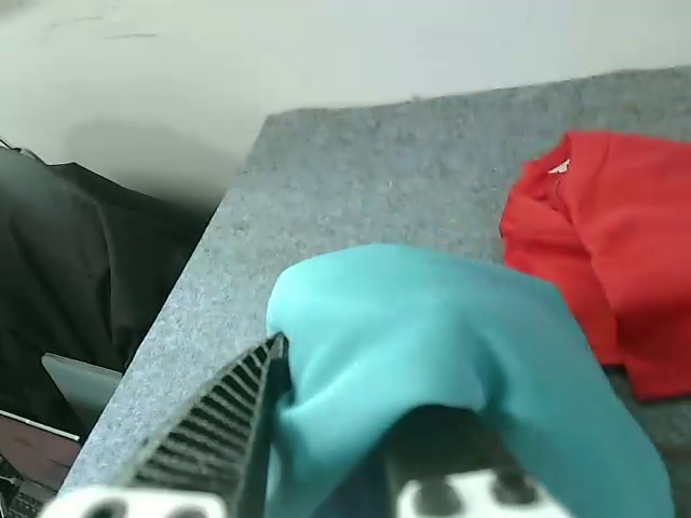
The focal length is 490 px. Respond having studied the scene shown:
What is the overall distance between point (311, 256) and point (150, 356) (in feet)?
0.58

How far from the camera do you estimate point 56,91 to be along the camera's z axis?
2.357ft

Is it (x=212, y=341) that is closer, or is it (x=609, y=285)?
(x=609, y=285)

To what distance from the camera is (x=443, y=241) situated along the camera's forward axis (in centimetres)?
38.0

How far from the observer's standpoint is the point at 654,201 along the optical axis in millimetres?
309

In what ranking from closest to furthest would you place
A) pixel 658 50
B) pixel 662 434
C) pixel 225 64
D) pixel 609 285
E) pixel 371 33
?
pixel 662 434
pixel 609 285
pixel 658 50
pixel 371 33
pixel 225 64

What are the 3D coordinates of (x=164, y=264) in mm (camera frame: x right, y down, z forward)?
(-215, 6, 589)

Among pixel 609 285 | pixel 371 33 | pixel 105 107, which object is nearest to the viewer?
pixel 609 285

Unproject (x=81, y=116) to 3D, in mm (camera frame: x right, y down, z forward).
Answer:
(-399, -220, 747)

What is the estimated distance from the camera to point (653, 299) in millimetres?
278

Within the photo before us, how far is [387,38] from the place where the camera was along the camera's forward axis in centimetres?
46.3

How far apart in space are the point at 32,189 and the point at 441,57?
482 mm

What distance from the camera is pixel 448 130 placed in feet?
1.47

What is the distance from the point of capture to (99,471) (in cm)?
40.0

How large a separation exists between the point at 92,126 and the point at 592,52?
69.4 cm

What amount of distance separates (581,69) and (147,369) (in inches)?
18.38

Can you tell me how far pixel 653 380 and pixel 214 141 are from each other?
1.936 feet

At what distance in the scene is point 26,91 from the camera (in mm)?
743

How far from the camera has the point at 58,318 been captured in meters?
0.69

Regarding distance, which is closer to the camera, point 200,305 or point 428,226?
point 428,226

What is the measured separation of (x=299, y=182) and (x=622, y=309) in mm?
317

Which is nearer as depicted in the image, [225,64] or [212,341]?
[212,341]

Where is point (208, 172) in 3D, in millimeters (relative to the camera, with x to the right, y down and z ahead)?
(-205, -134, 745)
